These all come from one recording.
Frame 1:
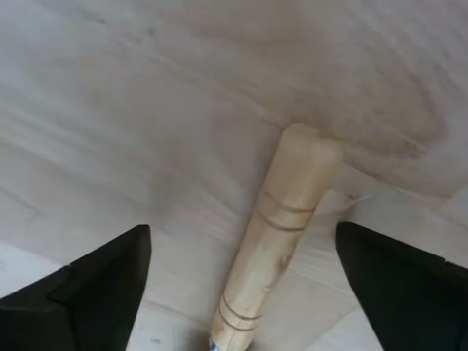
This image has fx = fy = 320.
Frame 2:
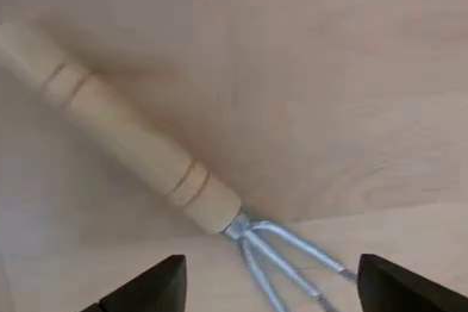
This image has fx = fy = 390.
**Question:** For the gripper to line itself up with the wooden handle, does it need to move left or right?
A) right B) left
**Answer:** B) left

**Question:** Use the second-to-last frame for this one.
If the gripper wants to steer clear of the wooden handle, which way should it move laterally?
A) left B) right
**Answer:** A) left

